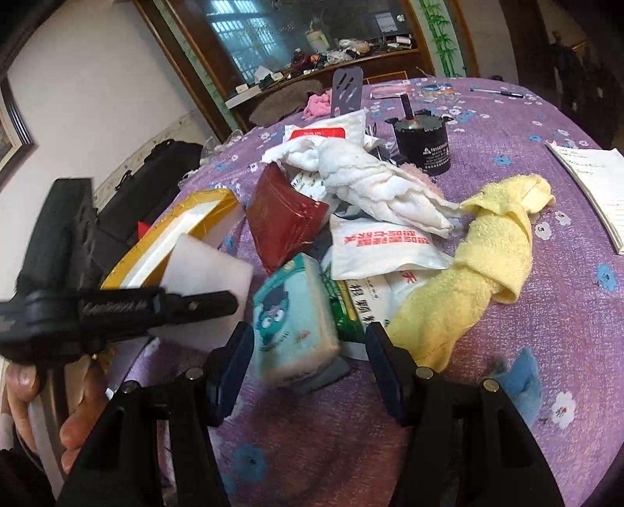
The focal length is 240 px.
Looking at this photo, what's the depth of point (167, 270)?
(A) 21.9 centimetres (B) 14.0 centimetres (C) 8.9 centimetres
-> B
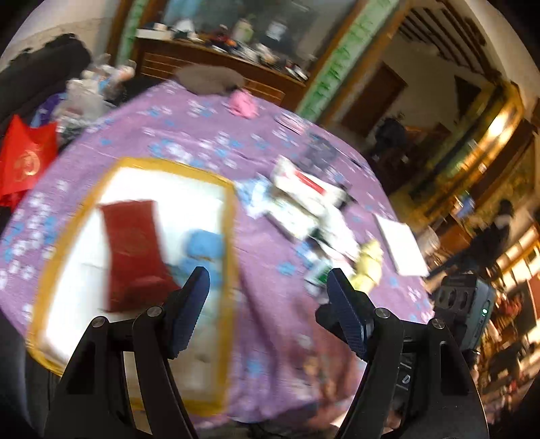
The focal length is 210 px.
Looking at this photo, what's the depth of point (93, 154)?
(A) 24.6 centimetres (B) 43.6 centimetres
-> A
